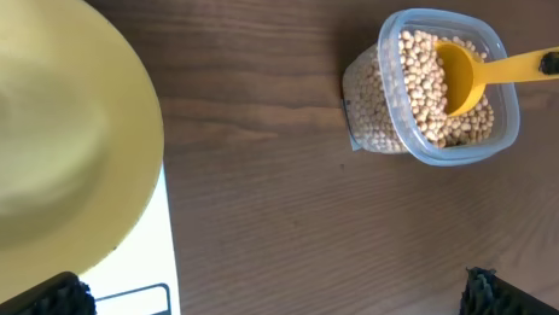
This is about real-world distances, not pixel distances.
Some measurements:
**What's the distance between the spot at pixel column 275, row 53 and the spot at pixel column 231, row 298? Round it.**
0.18 metres

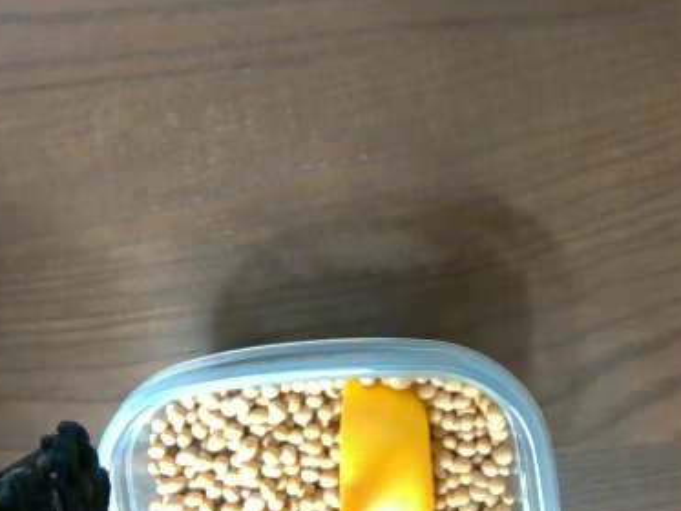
**What's the distance between the spot at pixel column 440, row 499 and the spot at pixel column 597, row 139? Round it.**
0.17 metres

